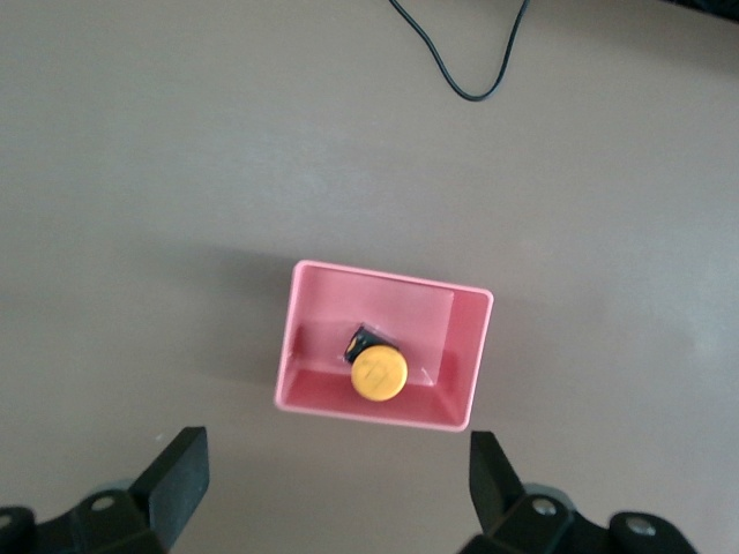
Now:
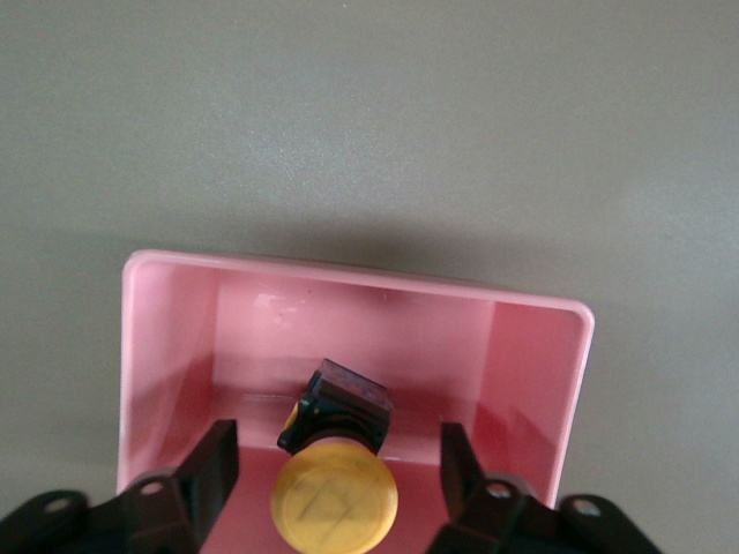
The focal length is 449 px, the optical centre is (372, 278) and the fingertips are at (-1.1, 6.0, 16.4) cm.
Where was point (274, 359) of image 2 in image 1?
[336, 322]
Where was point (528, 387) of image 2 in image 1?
[465, 336]
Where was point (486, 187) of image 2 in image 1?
[451, 235]
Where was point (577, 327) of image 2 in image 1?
[486, 301]
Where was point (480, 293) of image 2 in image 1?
[444, 284]
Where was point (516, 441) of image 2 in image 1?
[459, 365]
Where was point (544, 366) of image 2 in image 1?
[472, 323]
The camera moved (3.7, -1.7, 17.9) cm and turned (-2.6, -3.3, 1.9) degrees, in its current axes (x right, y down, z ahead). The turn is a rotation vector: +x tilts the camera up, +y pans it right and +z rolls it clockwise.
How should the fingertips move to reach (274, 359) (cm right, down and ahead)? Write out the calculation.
In image 1: (336, 322)
Lens distortion: small
Without the rotation = (336, 322) rotated by (2.6, 3.3, -1.9) degrees = (363, 302)
Parallax in x = 363 - 274 = 89 px
Pixels from centre = 363 - 372 = -9 px
Depth = (focal length * move right - pixels from centre * move ahead) / parallax = (449 * 3.7 - (-9) * 17.9) / 89 = (1661.3 - (-161.1)) / 89 = 1822.4 / 89 = 20.5 cm
Right of the camera = (x - centre x) * depth / focal length = (274 - 372) * 20.5 / 449 = -4.5 cm
Down from the camera = (y - centre y) * depth / focal length = (359 - 278) * 20.5 / 449 = 3.7 cm
Offset = (right, down, depth) - fingertips = (-4.5, 3.7, 20.5) - (-1.1, 6.0, 16.4) = (-3.4, -2.3, 4.1) cm
If I closed now, would that point be between the fingertips? no
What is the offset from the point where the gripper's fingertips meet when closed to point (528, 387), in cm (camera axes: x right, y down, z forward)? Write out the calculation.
In image 1: (465, 336)
Lens distortion: small
Without the rotation = (465, 336) rotated by (2.6, 3.3, -1.9) degrees = (493, 312)
Parallax in y = 312 - 387 = -75 px
Pixels from centre = 312 - 278 = 34 px
Depth = (focal length * move down - pixels from centre * move ahead) / parallax = (449 * (-1.7) - 34 * 17.9) / (-75) = (-763.3 - 608.6) / (-75) = -1371.9 / (-75) = 18.3 cm
Right of the camera = (x - centre x) * depth / focal length = (528 - 372) * 18.3 / 449 = 6.4 cm
Down from the camera = (y - centre y) * depth / focal length = (387 - 278) * 18.3 / 449 = 4.4 cm
Offset = (right, down, depth) - fingertips = (6.4, 4.4, 18.3) - (-1.1, 6.0, 16.4) = (7.5, -1.6, 1.9) cm
If I closed now, would that point be between the fingertips? no
